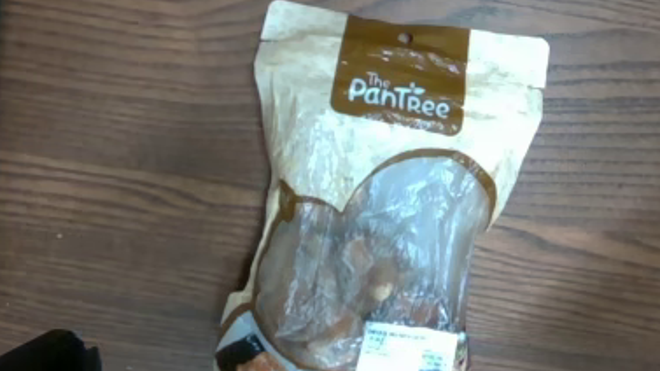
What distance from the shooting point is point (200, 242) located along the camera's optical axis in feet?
1.083

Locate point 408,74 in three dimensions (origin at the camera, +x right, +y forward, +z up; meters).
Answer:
(0.042, 0.298, 0.059)

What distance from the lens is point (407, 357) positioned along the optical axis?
0.297 metres

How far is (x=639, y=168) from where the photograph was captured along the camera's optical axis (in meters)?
0.326

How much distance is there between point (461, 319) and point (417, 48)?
147 millimetres

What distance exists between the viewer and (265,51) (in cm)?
30.9

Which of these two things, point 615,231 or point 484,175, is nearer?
point 484,175

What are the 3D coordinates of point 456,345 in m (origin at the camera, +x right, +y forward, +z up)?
(0.066, 0.296, -0.084)

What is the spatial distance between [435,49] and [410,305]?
0.451 feet

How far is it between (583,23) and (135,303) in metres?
0.306

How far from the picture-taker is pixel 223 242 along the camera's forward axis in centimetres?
33.0

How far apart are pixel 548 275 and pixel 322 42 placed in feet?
0.616

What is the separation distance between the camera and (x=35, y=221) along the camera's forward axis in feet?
1.083

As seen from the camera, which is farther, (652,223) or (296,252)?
(652,223)

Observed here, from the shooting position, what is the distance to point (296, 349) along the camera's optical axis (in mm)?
302

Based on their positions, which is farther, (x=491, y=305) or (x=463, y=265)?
(x=491, y=305)

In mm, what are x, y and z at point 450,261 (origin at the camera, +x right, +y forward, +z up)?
(64, 297, -40)

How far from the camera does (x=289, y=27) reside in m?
0.317

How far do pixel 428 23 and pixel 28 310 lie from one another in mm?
279

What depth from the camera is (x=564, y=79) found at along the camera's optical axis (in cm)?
32.3

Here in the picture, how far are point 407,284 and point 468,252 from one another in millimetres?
37
